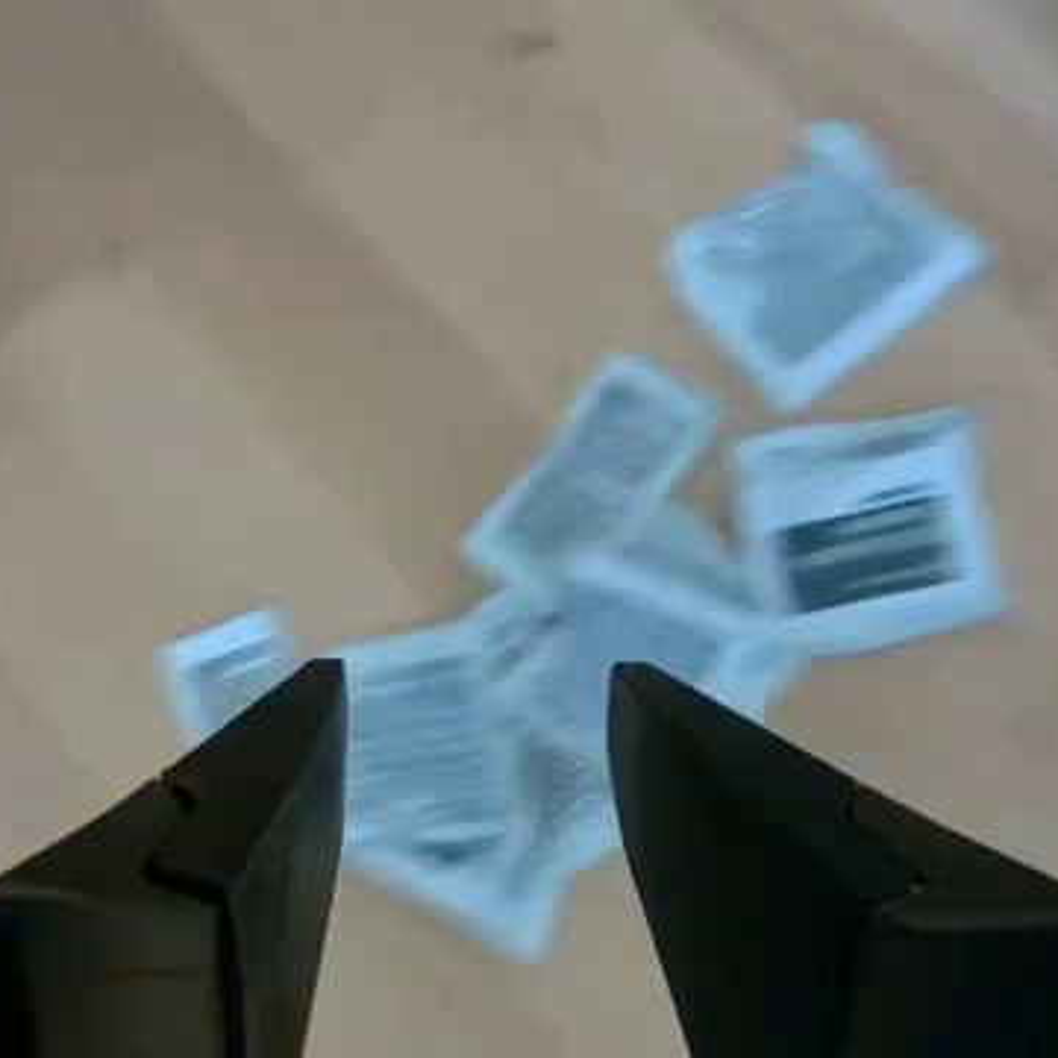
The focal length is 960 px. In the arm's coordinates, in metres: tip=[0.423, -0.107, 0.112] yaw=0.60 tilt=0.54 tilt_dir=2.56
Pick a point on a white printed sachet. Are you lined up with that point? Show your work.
White printed sachet: at (868, 530)
Going straight down, the gripper lands at: (548, 692)
Gap right in the image: about 0.068 m
Gap up in the image: about 0.034 m
Image right, in the arm's axes = (cos(yaw), sin(yaw)) = (cos(0.60), sin(0.60)) = (0.825, 0.565)
Image up, in the arm's axes = (-sin(yaw), cos(yaw)) = (-0.565, 0.825)
Move = gap right * image right + gap up * image up = 0.068 * (0.825, 0.565) + 0.034 * (-0.565, 0.825) = (0.037, 0.066) m
New position = tip + move = (0.423, -0.107) + (0.037, 0.066) = (0.460, -0.041) m
Length of the move = sqrt(0.037^2 + 0.066^2) = 0.076 m
Lined up (within 0.02 m)? 0.076 >= 0.02, so no
